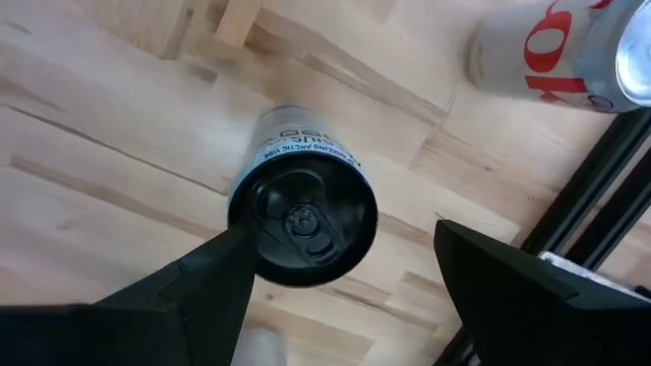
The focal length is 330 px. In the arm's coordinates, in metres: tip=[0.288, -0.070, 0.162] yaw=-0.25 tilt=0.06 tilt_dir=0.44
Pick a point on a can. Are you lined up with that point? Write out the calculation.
Can: at (301, 196)
Going straight down, the gripper lands at: (349, 217)
Gap right in the image ≈ -0.018 m
Gap up in the image ≈ 0.009 m
Image right, in the arm's axes = (cos(yaw), sin(yaw)) = (cos(-0.25), sin(-0.25)) = (0.969, -0.247)
Image up, in the arm's axes = (-sin(yaw), cos(yaw)) = (0.247, 0.969)
Move = gap right · image right + gap up · image up = -0.018 · (0.969, -0.247) + 0.009 · (0.247, 0.969) = (-0.015, 0.013) m
Target = tip + move = (0.288, -0.070) + (-0.015, 0.013) = (0.273, -0.057) m
Distance to move = √((-0.015)² + 0.013²) = 0.01985 m
Lined up (within 0.02 m)? 0.01985 < 0.02, so yes
